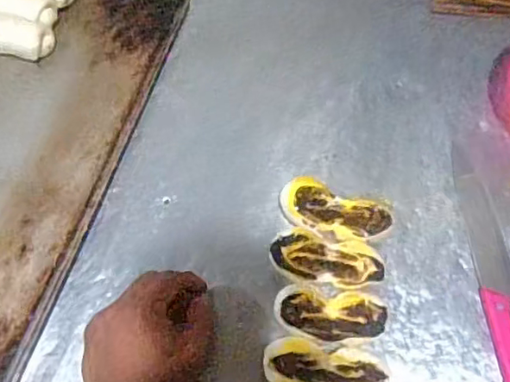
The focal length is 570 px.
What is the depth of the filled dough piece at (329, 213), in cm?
52.9
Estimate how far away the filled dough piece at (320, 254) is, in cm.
51.6
